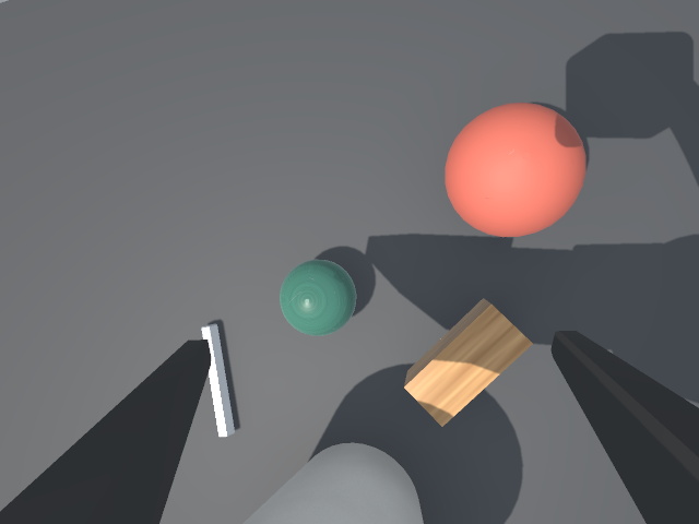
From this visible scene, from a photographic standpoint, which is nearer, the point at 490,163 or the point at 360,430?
the point at 490,163

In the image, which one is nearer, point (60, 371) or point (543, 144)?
point (543, 144)

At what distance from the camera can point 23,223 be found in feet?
0.778

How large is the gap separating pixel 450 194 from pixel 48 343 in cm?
23.4

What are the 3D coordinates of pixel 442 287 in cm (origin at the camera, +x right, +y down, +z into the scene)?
(4.3, 1.2, 19.1)

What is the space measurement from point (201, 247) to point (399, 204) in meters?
0.105

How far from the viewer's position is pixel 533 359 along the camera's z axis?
0.184 metres

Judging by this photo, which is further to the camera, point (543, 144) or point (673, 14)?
point (673, 14)

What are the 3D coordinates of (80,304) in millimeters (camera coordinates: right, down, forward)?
(-150, 23, 230)

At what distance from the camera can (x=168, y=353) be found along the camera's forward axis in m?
0.219

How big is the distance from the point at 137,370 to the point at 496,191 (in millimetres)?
202

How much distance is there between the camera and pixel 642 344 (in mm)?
175

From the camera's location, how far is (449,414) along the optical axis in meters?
0.166

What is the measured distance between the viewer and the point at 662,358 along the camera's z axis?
0.174m

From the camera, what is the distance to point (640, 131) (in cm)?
17.5

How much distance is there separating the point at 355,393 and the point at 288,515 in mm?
78

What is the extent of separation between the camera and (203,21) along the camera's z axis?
215 millimetres

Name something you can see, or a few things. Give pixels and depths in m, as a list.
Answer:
- block [464, 361]: 0.164 m
- ball [318, 297]: 0.168 m
